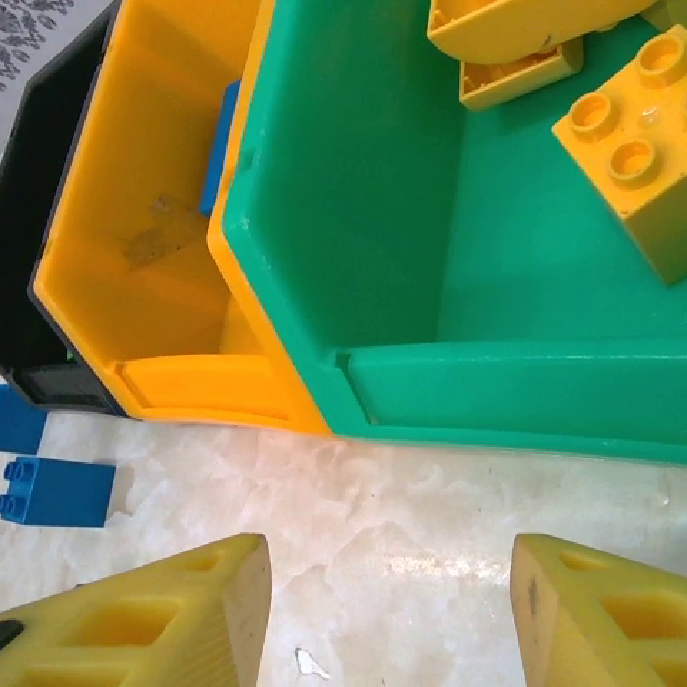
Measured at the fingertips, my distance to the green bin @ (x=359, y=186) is 10 centimeters.
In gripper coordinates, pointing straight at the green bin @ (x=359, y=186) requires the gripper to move up.
